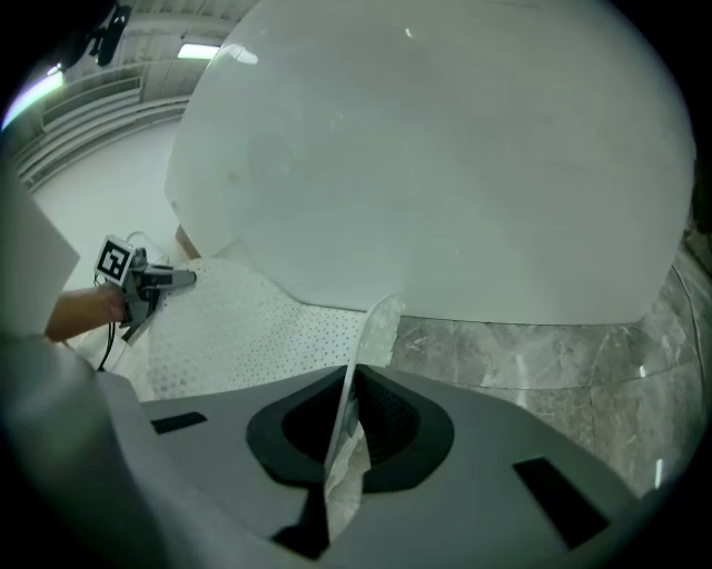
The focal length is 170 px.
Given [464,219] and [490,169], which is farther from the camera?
[464,219]

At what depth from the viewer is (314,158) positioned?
0.578 ft

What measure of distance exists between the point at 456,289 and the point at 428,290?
39 millimetres

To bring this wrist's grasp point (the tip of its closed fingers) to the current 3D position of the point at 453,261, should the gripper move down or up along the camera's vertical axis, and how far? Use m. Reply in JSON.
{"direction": "up", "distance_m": 0.078}

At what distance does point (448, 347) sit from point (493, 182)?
0.706 feet

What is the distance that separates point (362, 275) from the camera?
273mm

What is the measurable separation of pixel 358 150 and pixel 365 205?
2.51 inches

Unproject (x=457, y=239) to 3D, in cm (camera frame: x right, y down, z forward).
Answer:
(12.4, -4.9, 17.2)

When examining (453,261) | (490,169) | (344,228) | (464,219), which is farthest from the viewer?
(344,228)

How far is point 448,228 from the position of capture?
0.556 feet

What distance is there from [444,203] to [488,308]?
166mm

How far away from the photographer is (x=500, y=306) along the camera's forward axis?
193mm

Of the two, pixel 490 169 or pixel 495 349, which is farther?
pixel 495 349

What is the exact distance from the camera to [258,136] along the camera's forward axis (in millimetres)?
176

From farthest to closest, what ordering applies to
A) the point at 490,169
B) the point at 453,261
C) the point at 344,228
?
the point at 344,228 > the point at 453,261 > the point at 490,169

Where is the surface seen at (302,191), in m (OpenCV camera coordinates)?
(-0.069, -0.129, 0.218)

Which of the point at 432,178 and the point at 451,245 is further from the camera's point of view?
the point at 451,245

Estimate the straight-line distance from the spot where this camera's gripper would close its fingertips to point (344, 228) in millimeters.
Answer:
179

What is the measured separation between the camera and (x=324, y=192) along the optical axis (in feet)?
0.680

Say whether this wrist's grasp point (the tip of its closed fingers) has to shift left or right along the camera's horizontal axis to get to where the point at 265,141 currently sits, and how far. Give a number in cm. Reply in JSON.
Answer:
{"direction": "left", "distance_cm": 11.3}

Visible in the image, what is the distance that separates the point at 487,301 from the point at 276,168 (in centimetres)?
35.8

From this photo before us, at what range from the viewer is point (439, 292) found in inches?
8.93

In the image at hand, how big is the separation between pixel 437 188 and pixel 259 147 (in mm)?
247

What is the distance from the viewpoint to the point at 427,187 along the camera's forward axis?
0.153 meters

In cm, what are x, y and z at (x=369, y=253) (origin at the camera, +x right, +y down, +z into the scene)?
(2.8, -4.1, 24.0)

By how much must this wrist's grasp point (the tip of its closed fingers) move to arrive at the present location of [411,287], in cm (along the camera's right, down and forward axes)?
(9.7, -4.5, 13.7)

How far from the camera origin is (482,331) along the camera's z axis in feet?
0.692
